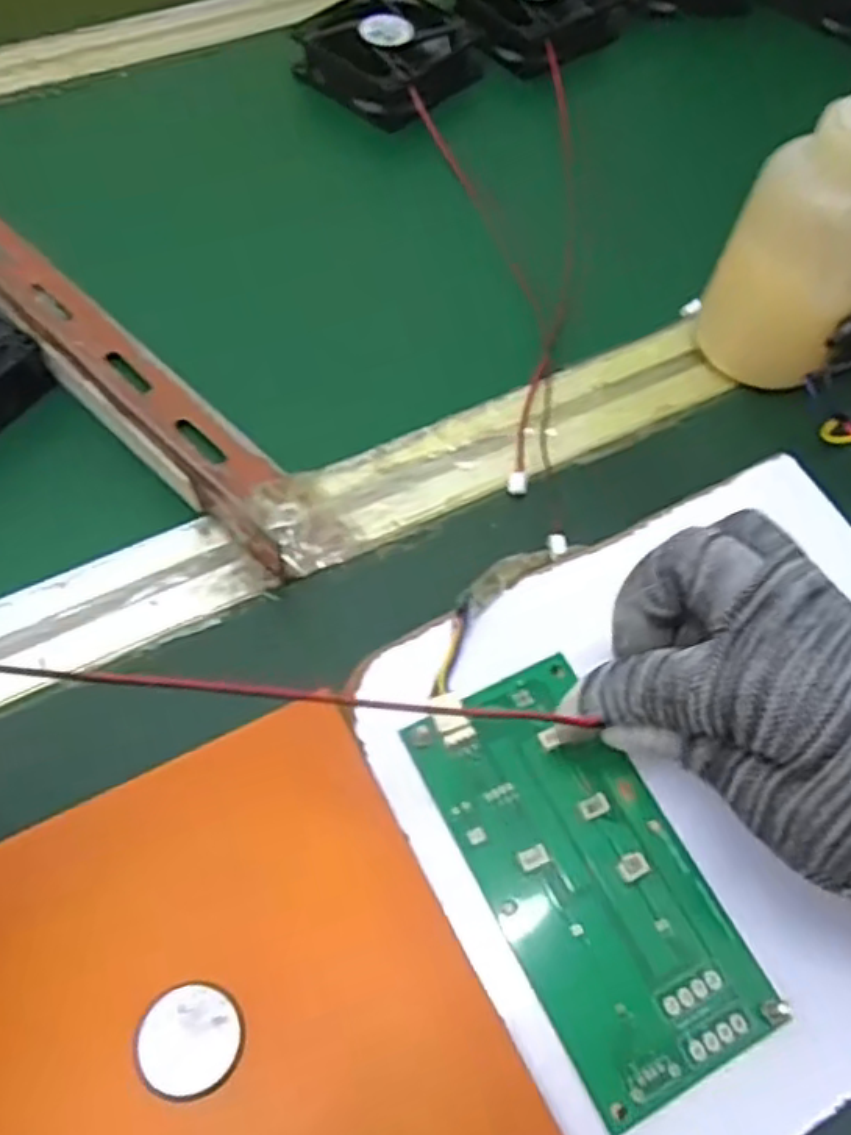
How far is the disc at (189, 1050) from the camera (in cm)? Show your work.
Opposite edges: (189, 983), (189, 1102)
Real size ~ 3.4 cm
Size in the image = 1102 - 983 = 119 px
Focal length ~ 920 px
Depth = focal length * real size / size in the image = 920 * 3.4 / 119 = 26.3 cm
